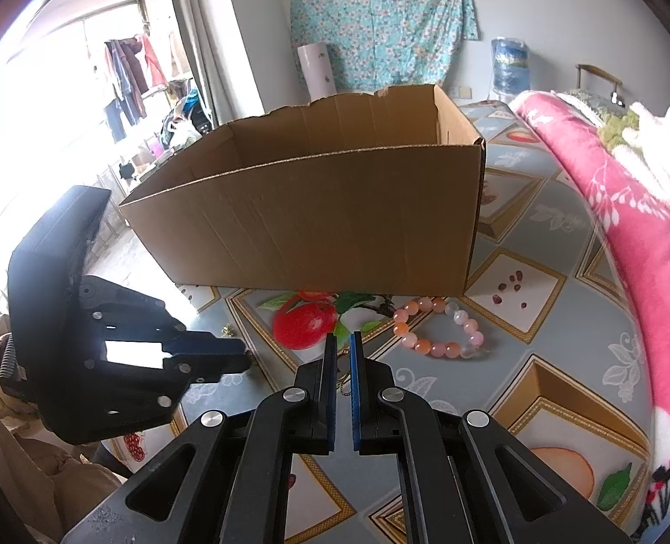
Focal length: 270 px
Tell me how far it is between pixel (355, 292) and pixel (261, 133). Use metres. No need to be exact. Approx. 0.27 metres.
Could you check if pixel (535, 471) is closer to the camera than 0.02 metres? Nope.
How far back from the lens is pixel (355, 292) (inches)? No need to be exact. Approx. 8 inches.
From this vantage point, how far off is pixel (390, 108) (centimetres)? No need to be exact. Approx. 27 centimetres.
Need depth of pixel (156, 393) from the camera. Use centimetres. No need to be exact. Approx. 11 centimetres.
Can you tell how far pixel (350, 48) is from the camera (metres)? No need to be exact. Approx. 1.42 metres.
